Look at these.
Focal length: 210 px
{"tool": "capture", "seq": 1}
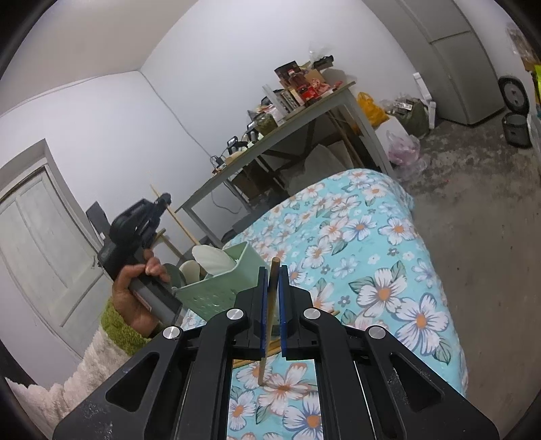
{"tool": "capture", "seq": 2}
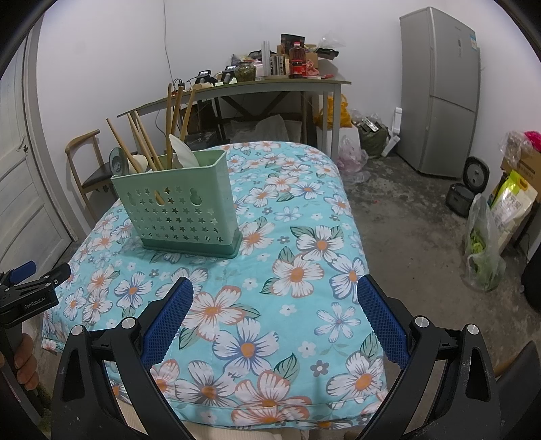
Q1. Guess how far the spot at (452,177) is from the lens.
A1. approx. 1.459m

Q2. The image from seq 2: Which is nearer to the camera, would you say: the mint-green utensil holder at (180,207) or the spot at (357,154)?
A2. the mint-green utensil holder at (180,207)

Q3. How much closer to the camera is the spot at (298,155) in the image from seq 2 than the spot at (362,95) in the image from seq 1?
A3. 0.858m

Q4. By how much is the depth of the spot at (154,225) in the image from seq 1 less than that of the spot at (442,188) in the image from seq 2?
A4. 1.020m

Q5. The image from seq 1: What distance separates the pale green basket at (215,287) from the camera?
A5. approx. 0.248m

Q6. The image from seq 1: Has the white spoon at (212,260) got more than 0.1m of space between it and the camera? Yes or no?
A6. yes

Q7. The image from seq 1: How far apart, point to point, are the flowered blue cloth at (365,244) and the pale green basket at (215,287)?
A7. approx. 0.224m

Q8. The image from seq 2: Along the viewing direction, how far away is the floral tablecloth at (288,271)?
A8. approx. 0.256m

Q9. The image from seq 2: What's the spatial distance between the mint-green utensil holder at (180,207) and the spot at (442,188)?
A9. approx. 1.881m

